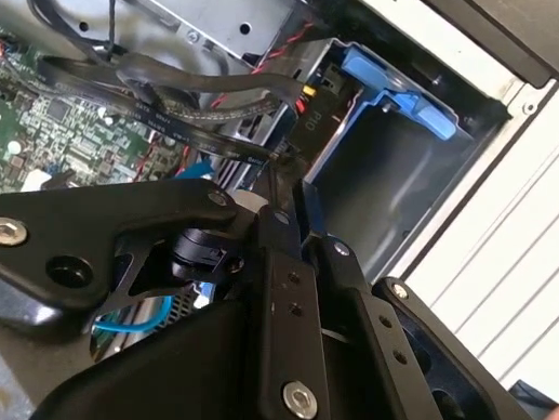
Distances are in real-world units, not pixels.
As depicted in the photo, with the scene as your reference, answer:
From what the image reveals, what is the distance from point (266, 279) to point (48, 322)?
4.1cm

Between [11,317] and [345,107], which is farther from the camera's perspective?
[345,107]

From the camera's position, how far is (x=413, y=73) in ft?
0.522

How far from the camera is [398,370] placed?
8.0 cm

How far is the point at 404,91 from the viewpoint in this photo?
0.566ft

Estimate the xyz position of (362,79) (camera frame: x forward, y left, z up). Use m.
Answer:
(0.154, -0.030, 0.047)

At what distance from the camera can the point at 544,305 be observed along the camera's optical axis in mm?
383

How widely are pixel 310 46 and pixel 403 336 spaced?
125 mm

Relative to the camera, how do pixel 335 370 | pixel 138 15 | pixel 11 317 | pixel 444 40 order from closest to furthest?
pixel 11 317 → pixel 335 370 → pixel 444 40 → pixel 138 15

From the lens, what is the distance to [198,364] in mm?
71

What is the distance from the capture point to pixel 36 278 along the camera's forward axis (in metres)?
0.065

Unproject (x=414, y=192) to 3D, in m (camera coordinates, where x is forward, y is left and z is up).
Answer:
(0.190, -0.059, 0.008)

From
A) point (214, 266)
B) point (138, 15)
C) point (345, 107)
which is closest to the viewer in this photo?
point (214, 266)

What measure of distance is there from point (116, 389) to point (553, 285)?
411 mm

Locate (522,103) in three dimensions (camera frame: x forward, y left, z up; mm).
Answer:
(151, -85, 37)

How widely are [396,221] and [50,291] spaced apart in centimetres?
15.4

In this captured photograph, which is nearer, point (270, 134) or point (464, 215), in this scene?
point (270, 134)

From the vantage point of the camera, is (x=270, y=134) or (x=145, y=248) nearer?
(x=145, y=248)

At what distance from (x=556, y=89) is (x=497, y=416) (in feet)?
0.384

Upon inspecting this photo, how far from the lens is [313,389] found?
0.225 ft

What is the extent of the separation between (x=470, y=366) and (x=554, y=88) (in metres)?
0.106

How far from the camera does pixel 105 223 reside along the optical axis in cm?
8.3

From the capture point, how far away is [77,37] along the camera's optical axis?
271 millimetres
